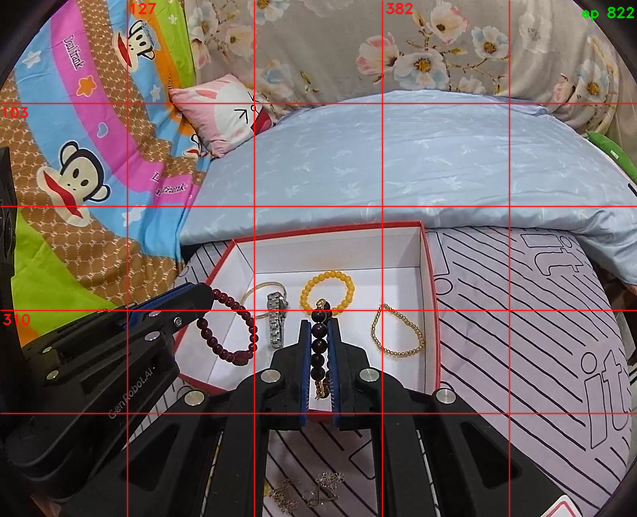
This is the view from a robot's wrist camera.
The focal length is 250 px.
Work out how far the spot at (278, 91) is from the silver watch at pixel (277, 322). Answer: 1.029m
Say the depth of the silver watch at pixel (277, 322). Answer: 0.259m
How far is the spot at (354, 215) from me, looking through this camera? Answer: 0.322m
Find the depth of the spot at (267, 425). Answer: 0.060m
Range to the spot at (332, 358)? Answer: 0.089m
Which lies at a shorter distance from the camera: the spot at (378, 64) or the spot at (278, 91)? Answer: the spot at (378, 64)
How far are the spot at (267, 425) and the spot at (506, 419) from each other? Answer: 0.201m
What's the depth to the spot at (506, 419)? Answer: 0.131m
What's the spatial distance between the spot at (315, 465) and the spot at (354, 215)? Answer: 0.291m
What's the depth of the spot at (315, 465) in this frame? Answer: 0.156m
